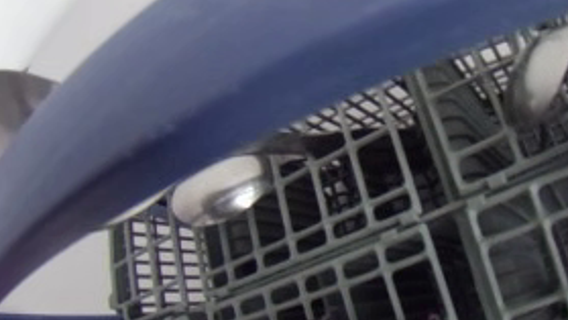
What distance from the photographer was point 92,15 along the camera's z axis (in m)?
0.603

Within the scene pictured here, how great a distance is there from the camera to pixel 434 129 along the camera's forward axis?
0.120 m

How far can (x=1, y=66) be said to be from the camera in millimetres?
747

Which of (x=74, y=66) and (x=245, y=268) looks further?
(x=74, y=66)

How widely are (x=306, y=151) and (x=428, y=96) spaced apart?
0.046 meters

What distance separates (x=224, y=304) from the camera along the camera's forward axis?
150mm

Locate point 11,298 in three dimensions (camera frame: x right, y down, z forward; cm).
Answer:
(-45.7, 20.4, 63.8)

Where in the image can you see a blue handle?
(361, 29)

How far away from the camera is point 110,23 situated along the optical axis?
550 mm

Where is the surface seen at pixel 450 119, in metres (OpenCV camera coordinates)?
(0.046, -0.012, 0.122)

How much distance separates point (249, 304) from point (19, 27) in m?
0.752

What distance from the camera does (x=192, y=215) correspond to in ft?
0.515

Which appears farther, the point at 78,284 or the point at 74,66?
the point at 74,66

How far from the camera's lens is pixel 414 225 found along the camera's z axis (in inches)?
4.57

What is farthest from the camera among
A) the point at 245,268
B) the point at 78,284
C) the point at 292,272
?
the point at 78,284

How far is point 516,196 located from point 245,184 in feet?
0.290

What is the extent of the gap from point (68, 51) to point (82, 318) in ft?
1.827

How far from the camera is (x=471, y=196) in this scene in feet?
0.351
